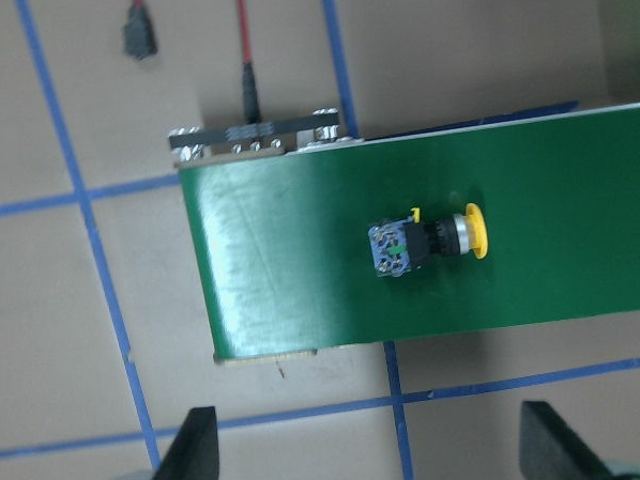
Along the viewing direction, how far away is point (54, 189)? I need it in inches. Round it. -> about 17 in
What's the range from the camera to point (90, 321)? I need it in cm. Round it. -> about 47 cm
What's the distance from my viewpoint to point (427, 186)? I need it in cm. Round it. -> about 36 cm
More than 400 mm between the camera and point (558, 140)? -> no
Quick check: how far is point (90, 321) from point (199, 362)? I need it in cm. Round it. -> about 11 cm
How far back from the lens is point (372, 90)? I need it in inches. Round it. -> about 16 in
